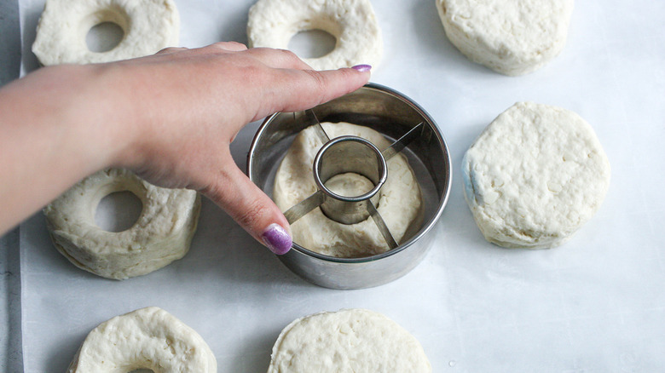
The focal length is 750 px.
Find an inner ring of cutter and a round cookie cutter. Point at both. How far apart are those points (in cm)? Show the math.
Inner ring of cutter: at (345, 163), depth ≈ 35.1 cm
Round cookie cutter: at (402, 140), depth ≈ 34.0 cm
Difference across the image ≈ 2.8 cm
Depth difference = 35.1 − 34.0 = 1.1 cm
Distance = √(difference across the image² + depth difference²) = √(2.8² + 1.1²) = 3.0 cm
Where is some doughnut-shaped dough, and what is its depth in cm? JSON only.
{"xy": [130, 243], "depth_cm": 32.7}
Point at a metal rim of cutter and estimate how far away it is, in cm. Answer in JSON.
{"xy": [387, 156], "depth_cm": 33.9}
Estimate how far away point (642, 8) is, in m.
0.386
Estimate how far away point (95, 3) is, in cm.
37.4
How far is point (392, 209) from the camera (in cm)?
33.4
